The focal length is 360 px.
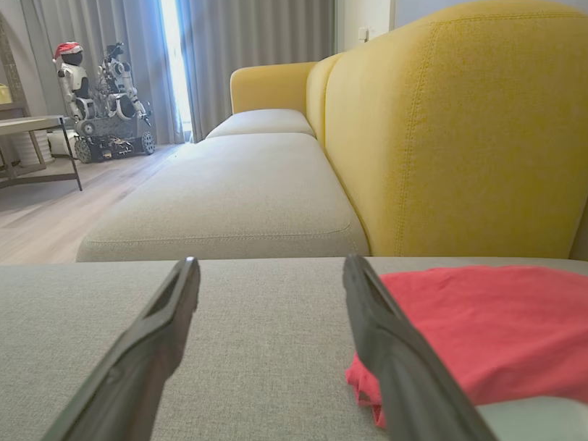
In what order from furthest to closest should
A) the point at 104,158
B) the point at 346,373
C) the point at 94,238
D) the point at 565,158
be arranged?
the point at 104,158, the point at 94,238, the point at 565,158, the point at 346,373

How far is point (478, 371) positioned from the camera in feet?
0.651

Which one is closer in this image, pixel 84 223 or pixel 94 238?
pixel 94 238

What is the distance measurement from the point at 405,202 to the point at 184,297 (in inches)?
20.95

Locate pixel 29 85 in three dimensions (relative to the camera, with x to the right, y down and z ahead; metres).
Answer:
(-2.479, -1.271, 3.186)

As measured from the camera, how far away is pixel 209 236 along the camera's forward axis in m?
0.638

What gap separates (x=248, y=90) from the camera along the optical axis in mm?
2842

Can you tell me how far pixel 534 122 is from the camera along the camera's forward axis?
519 mm

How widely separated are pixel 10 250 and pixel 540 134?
1.792m

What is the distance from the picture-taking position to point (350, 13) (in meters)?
2.628

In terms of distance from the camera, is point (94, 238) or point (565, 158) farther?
point (94, 238)

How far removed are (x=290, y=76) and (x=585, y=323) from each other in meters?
2.761

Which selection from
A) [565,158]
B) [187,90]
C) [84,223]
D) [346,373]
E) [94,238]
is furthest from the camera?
[187,90]

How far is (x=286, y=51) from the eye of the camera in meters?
3.527

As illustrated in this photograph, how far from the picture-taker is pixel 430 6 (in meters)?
1.267

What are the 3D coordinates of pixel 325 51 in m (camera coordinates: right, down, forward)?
(0.296, -1.622, 3.535)

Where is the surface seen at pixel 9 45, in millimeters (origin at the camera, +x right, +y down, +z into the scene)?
(-2435, -1507, 2894)

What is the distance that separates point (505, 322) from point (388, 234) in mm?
402

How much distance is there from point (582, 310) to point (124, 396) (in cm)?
26.7

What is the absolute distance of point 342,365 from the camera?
27.0 cm

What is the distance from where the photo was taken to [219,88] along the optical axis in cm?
362.2

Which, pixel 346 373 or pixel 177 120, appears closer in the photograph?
pixel 346 373

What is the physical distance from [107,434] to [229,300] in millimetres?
304
